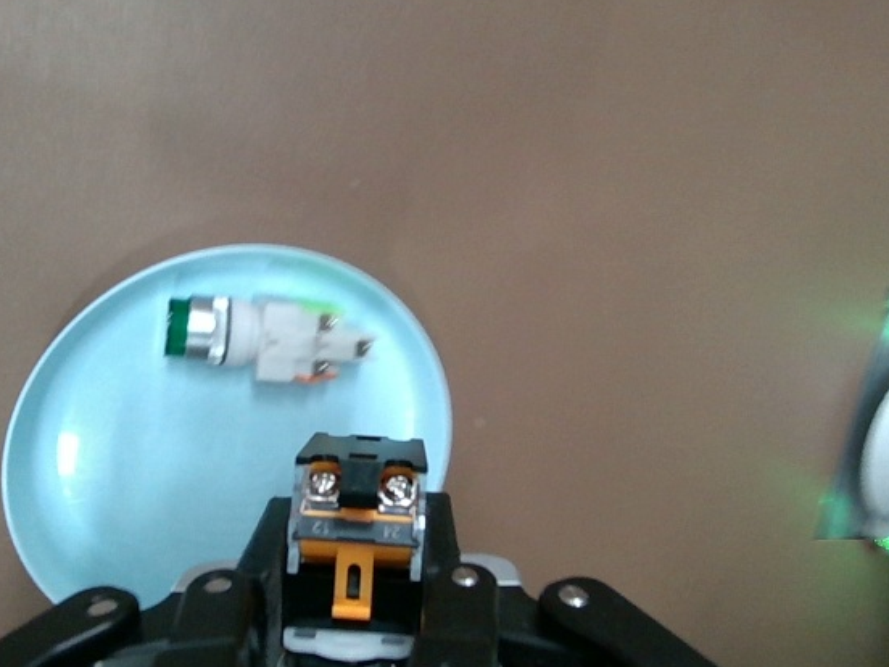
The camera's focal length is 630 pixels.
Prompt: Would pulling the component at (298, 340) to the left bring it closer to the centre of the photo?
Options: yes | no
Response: no

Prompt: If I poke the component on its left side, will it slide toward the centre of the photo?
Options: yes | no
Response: yes

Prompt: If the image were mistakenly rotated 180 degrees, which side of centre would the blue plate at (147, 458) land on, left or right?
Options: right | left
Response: right

